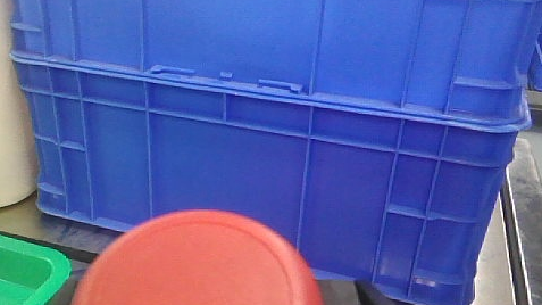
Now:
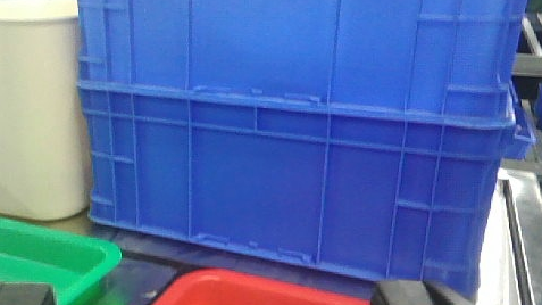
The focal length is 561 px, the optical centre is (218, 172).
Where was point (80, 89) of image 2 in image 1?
[15, 62]
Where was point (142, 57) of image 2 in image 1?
[88, 27]
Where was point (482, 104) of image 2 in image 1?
[494, 101]
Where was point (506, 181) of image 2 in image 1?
hidden
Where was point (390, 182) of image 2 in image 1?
[380, 185]
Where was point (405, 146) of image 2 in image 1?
[400, 146]
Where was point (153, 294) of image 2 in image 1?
out of view
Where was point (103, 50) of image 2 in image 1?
[40, 17]
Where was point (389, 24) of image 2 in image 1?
[387, 0]
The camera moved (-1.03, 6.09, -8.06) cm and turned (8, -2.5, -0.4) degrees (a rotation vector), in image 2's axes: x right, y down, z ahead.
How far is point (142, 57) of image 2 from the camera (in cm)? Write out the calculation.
Match in image 1: (88, 27)
Lens distortion: small
Without the rotation = (88, 27) rotated by (-8, 2.5, 0.4) degrees = (117, 108)
Parallax in y = 108 − 57 = 51 px
Pixels from centre = 108 − 172 = -64 px
Depth = (focal length × move down − pixels from centre × move ahead) / parallax = (561 × 6.09 − (-64) × (-8.06)) / 51 = (3416.49 − 515.84) / 51 = 2900.65 / 51 = 56.9 cm
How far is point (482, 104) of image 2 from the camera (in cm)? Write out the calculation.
Match in image 1: (494, 101)
Lens distortion: small
Without the rotation = (494, 101) rotated by (-8, 2.5, 0.4) degrees = (523, 181)
Parallax in y = 181 − 104 = 77 px
Pixels from centre = 181 − 172 = 9 px
Depth = (focal length × move down − pixels from centre × move ahead) / parallax = (561 × 6.09 − 9 × (-8.06)) / 77 = (3416.49 − (-72.54)) / 77 = 3489.03 / 77 = 45.3 cm
